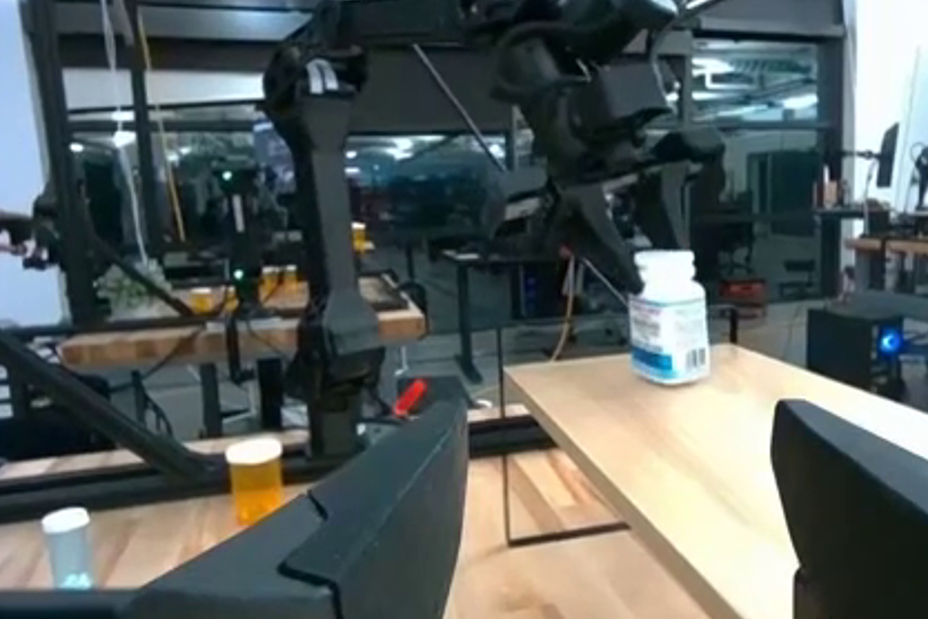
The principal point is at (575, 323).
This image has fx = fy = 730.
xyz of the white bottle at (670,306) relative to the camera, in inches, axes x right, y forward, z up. 2.6, 18.4, 0.4
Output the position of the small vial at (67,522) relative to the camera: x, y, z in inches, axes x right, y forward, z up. -14.2, 20.5, -5.7
